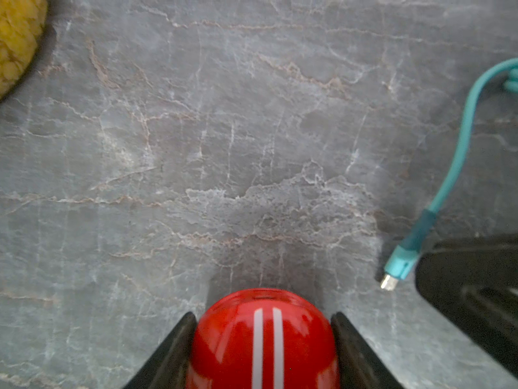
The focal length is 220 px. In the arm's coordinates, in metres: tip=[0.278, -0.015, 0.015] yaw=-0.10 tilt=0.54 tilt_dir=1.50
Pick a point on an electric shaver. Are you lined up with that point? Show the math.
Electric shaver: pixel (263, 340)
Spot straight below the gripper: (264, 320)
Offset right in the image ≈ 0.000 m
Offset up in the image ≈ 0.005 m (as if seen from straight overhead; perspective puts the point's pixel below the landing spot)
Image right, in the arm's axes = (cos(yaw), sin(yaw)) = (cos(-0.10), sin(-0.10)) = (0.995, -0.100)
Image up, in the arm's axes = (-sin(yaw), cos(yaw)) = (0.100, 0.995)
Move = offset right × image right + offset up × image up = 0.000 × (0.995, -0.100) + 0.005 × (0.100, 0.995) = (0.001, 0.005) m
Goal = tip + move = (0.278, -0.015) + (0.001, 0.005) = (0.279, -0.010) m
Length of the move = √(0.001² + 0.005²) = 0.005 m
Lined up (within 0.02 m)? 0.005 < 0.02, so yes
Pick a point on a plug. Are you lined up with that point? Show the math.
Plug: pixel (402, 263)
Spot straight below the gripper: (264, 320)
Offset right in the image ≈ 0.063 m
Offset up in the image ≈ 0.021 m
Image right, in the arm's axes = (cos(yaw), sin(yaw)) = (cos(-0.10), sin(-0.10)) = (0.995, -0.100)
Image up, in the arm's axes = (-sin(yaw), cos(yaw)) = (0.100, 0.995)
Move = offset right × image right + offset up × image up = 0.063 × (0.995, -0.100) + 0.021 × (0.100, 0.995) = (0.065, 0.015) m
Goal = tip + move = (0.278, -0.015) + (0.065, 0.015) = (0.343, 0.000) m
Length of the move = √(0.065² + 0.015²) = 0.067 m
Lined up (within 0.02 m)? 0.067 ≥ 0.02, so no
